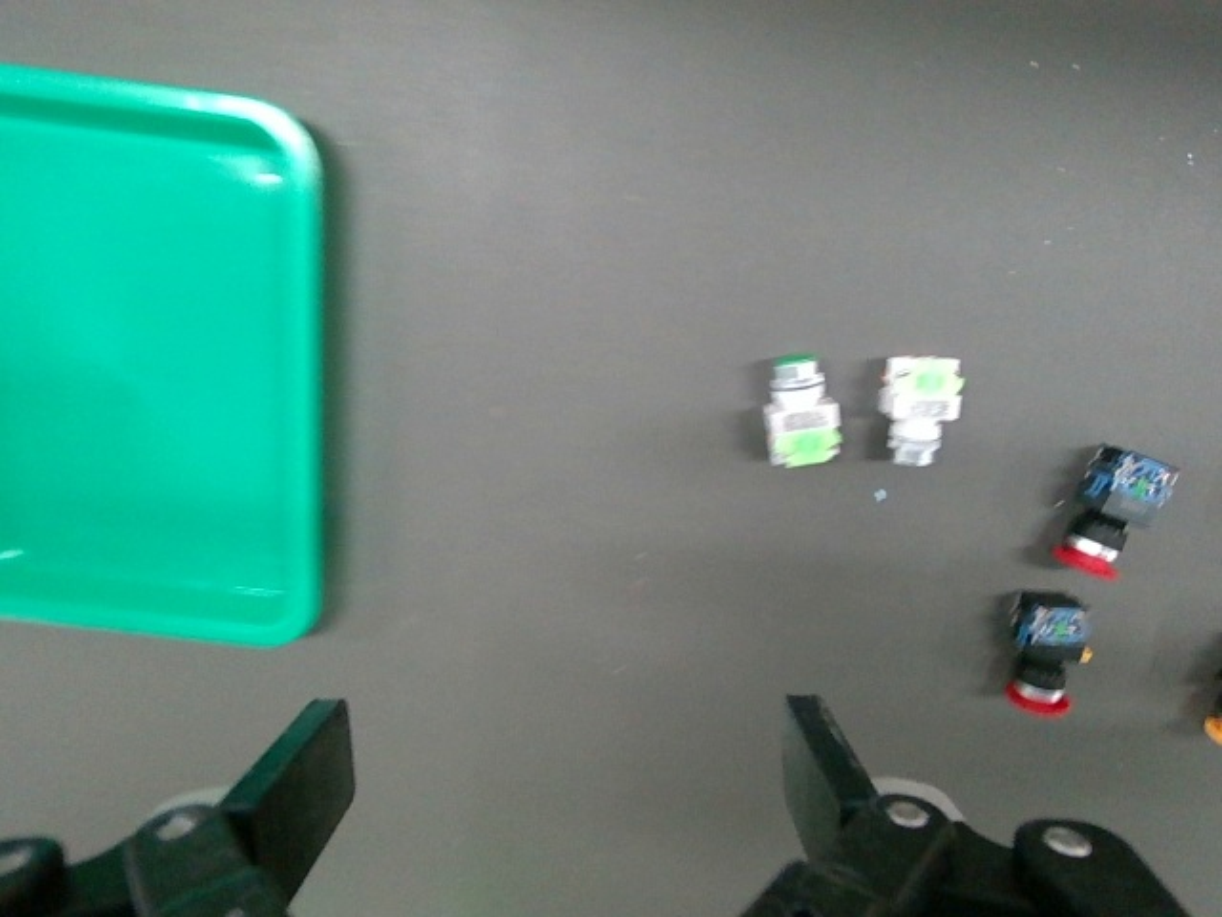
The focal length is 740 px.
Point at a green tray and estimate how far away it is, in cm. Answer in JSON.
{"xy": [163, 214], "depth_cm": 43.2}
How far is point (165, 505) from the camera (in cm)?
48.2
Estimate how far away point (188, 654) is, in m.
0.515
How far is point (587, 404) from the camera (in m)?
0.459
